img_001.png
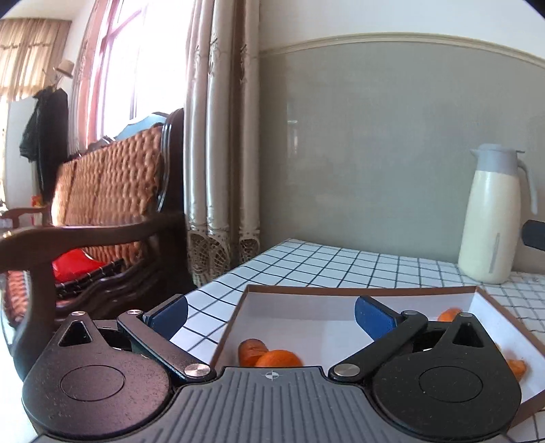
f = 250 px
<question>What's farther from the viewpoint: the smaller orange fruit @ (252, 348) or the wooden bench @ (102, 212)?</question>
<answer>The wooden bench is the more distant one.</answer>
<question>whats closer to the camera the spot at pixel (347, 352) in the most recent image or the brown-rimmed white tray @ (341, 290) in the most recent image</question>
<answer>The nearer one is the spot at pixel (347, 352) in the most recent image.</answer>
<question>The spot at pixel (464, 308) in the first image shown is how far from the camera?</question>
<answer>Around 27.2 cm.</answer>
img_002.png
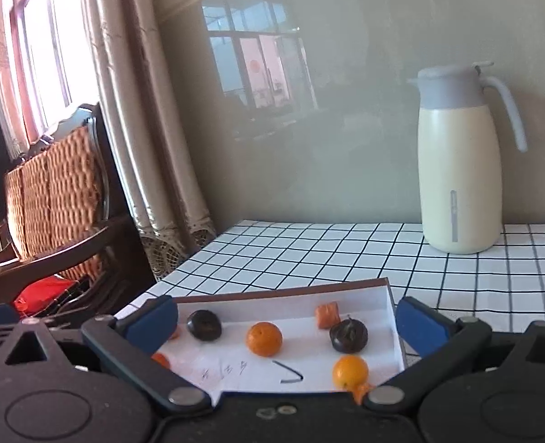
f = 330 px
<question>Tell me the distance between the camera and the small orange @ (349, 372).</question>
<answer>It's about 28.9 cm away.</answer>
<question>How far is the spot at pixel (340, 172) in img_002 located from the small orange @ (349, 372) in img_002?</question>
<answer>Approximately 42.7 cm.</answer>
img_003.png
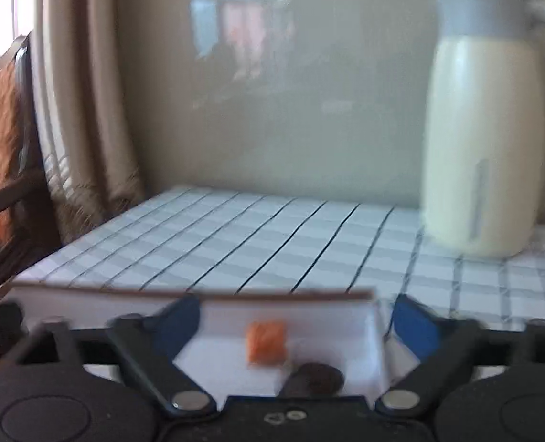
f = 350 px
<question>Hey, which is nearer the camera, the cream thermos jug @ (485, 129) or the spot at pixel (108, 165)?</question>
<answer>The cream thermos jug @ (485, 129) is nearer the lens.</answer>
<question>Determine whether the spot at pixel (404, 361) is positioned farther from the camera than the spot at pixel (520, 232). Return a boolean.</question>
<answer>false</answer>
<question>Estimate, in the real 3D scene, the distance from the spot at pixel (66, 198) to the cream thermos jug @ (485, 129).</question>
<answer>I'd say 68.2 cm.</answer>
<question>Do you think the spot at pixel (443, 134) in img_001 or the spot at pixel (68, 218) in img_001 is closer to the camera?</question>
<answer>The spot at pixel (443, 134) in img_001 is in front.</answer>
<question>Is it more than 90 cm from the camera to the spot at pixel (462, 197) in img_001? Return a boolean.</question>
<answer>false</answer>
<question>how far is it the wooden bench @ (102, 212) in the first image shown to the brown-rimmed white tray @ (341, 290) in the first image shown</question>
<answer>It comes to 96.0 cm.</answer>
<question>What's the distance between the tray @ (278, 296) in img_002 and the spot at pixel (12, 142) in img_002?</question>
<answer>Looks like 205.4 cm.</answer>
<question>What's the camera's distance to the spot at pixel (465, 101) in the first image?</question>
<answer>About 39.9 cm from the camera.</answer>
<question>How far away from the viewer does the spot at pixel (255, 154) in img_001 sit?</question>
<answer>The spot at pixel (255, 154) in img_001 sits about 63.3 cm away.</answer>
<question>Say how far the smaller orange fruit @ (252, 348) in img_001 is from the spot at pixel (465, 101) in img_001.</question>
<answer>Looks like 65.0 cm.</answer>
